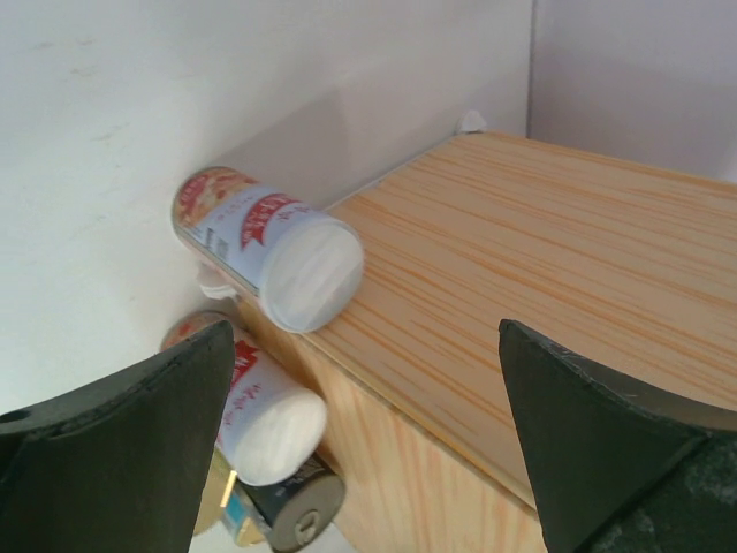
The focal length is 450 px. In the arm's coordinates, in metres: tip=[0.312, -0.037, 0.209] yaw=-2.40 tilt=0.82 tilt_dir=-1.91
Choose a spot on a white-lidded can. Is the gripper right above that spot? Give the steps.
White-lidded can: pixel (282, 250)
Going straight down, the gripper lands at: (143, 188)
Error right in the image: about 0.024 m
Error up in the image: about -0.009 m
Image right, in the arm's axes = (cos(yaw), sin(yaw)) = (cos(-2.40), sin(-2.40)) = (-0.737, -0.675)
Image up, in the arm's axes = (-sin(yaw), cos(yaw)) = (0.675, -0.737)
Move = error right * image right + error up * image up = 0.024 * (-0.737, -0.675) + (-0.009) * (0.675, -0.737) = (-0.024, -0.010) m
Target = tip + move = (0.312, -0.037) + (-0.024, -0.010) = (0.288, -0.047) m
Length of the move = sqrt((-0.024)^2 + (-0.010)^2) = 0.026 m
Lined up (within 0.02 m)? 0.026 >= 0.02, so no
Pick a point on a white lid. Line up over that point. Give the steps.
White lid: pixel (313, 270)
Going straight down, the gripper lands at: (143, 188)
Error right in the image: about 0.039 m
Error up in the image: about -0.024 m
Image right, in the arm's axes = (cos(yaw), sin(yaw)) = (cos(-2.40), sin(-2.40)) = (-0.737, -0.675)
Image up, in the arm's axes = (-sin(yaw), cos(yaw)) = (0.675, -0.737)
Move = error right * image right + error up * image up = 0.039 * (-0.737, -0.675) + (-0.024) * (0.675, -0.737) = (-0.045, -0.009) m
Target = tip + move = (0.312, -0.037) + (-0.045, -0.009) = (0.267, -0.046) m
Length of the move = sqrt((-0.045)^2 + (-0.009)^2) = 0.046 m
Lined up to begin with (within 0.02 m)? 0.046 >= 0.02, so no
